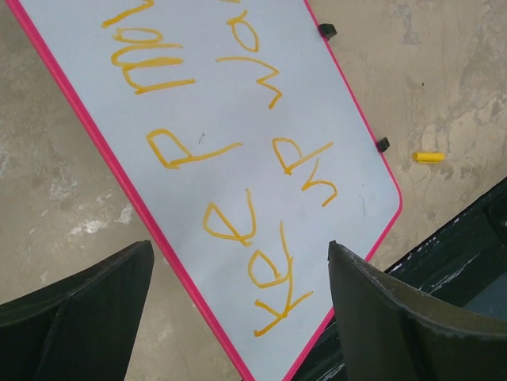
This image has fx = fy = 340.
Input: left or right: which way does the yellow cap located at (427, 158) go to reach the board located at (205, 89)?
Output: Left
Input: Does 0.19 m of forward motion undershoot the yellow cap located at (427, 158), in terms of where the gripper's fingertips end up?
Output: Yes
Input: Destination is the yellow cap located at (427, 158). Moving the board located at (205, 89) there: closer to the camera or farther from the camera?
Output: Farther
